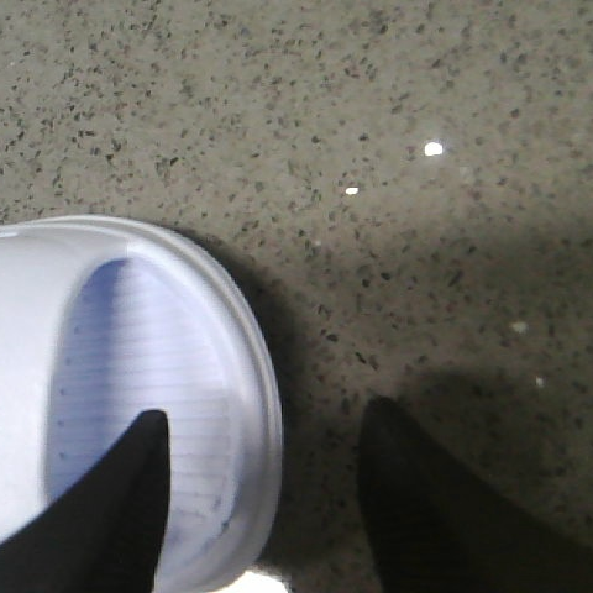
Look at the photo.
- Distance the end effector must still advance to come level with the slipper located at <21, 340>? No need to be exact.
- 3 centimeters
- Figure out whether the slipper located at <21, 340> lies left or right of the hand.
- left
